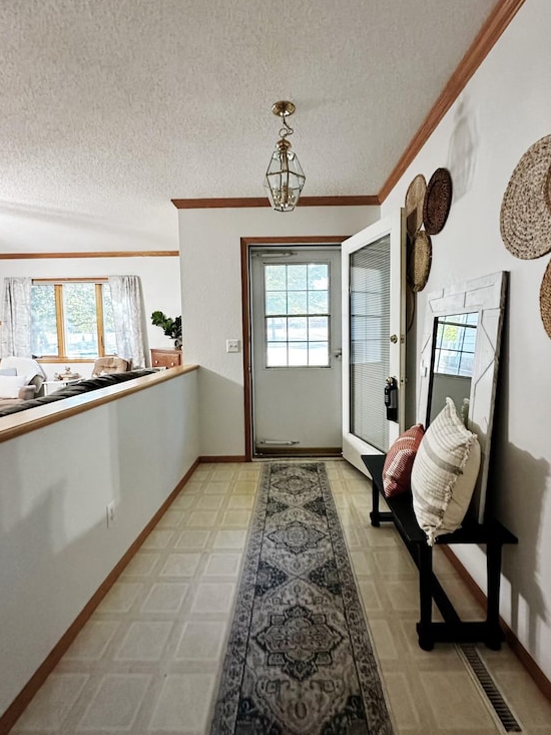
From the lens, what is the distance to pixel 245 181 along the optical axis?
9.34ft

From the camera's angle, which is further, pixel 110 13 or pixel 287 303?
pixel 287 303

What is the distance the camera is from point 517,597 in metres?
1.34

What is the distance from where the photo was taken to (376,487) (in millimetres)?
2258

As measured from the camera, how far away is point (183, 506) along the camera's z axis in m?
2.58

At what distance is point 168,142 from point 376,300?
178cm

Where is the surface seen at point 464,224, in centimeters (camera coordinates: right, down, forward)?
(91, -69, 167)

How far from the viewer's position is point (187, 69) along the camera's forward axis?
160 cm

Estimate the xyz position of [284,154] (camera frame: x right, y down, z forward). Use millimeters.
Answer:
(46, -1067, 1751)

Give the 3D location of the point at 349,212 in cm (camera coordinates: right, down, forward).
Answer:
(68, -143, 321)

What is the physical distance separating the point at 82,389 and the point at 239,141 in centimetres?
179

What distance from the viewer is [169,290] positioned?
5606 millimetres

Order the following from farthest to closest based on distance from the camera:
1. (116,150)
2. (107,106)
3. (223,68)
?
1. (116,150)
2. (107,106)
3. (223,68)

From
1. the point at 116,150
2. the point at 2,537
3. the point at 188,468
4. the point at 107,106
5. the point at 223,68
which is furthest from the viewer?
the point at 188,468

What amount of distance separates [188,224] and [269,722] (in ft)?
10.7

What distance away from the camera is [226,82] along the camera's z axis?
168 centimetres

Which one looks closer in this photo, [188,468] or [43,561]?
[43,561]

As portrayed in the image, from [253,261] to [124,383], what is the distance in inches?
72.6

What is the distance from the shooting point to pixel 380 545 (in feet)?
6.66

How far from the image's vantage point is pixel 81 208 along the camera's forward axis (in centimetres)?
350

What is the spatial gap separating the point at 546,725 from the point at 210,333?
2.98 m

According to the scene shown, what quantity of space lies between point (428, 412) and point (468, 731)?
1257mm

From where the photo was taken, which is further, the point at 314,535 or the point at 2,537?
the point at 314,535
